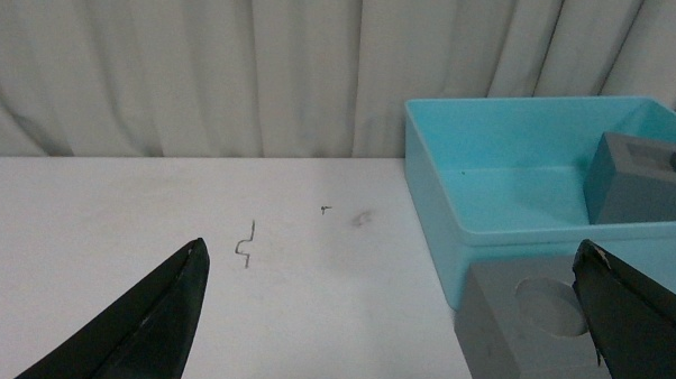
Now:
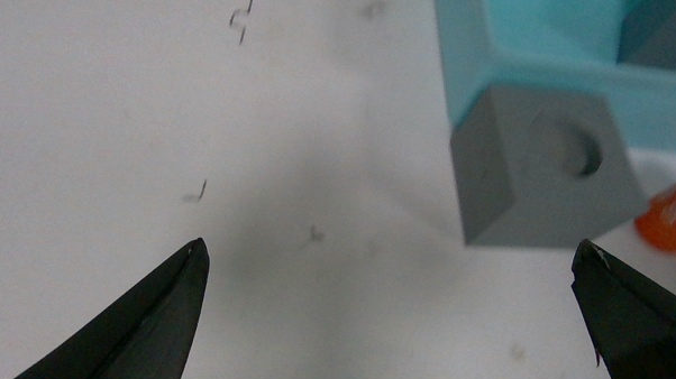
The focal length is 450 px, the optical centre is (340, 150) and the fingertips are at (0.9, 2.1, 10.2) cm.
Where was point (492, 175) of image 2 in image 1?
[496, 351]
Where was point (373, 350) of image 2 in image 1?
out of view
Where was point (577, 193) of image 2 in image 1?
[580, 354]
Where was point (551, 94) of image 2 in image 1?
[529, 262]
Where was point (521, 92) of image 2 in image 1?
[500, 266]
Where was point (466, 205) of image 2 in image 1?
out of view
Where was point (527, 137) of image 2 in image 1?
[516, 306]
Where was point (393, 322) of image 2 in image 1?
out of view
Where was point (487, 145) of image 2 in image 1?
[484, 322]
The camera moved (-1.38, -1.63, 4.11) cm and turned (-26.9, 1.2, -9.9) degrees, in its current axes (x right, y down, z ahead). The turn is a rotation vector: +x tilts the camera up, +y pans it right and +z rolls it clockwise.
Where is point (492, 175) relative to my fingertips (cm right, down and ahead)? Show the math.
Same point in image 1: (496, 351)
Lens distortion: small
Without the rotation = (496, 351) rotated by (26.9, -1.2, 9.9) degrees = (455, 148)
Disparity in x = 455 - 492 = -37 px
Pixels from centre = 455 - 340 = 115 px
Depth = (focal length * move right - pixels from centre * move ahead) / disparity = (450 * (-1.38) - 115 * 4.11) / (-37) = (-621 - 472.65) / (-37) = -1093.65 / (-37) = 29.6 cm
Right of the camera = (x - centre x) * depth / focal length = (492 - 340) * 29.6 / 450 = 10.0 cm
Down from the camera = (y - centre y) * depth / focal length = (175 - 150) * 29.6 / 450 = 1.6 cm
From the fingertips = (right, down, depth) - fingertips = (10.0, 1.6, 29.6) - (0.9, 2.1, 10.2) = (9.1, -0.5, 19.4) cm
Would the fingertips close on that exact spot? no
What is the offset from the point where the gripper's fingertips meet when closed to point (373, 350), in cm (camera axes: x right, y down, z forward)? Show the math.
Same point in image 1: out of view, so can't triangulate
Depth by eye: about 28.8 cm
Right of the camera = (x - centre x) * depth / focal length = (373 - 340) * 28.8 / 450 = 2.1 cm
Down from the camera = (y - centre y) * depth / focal length = (350 - 150) * 28.8 / 450 = 12.8 cm
From the fingertips = (right, down, depth) - fingertips = (2.1, 12.8, 28.8) - (0.9, 2.1, 10.2) = (1.2, 10.7, 18.6) cm
Would the fingertips close on that exact spot? no
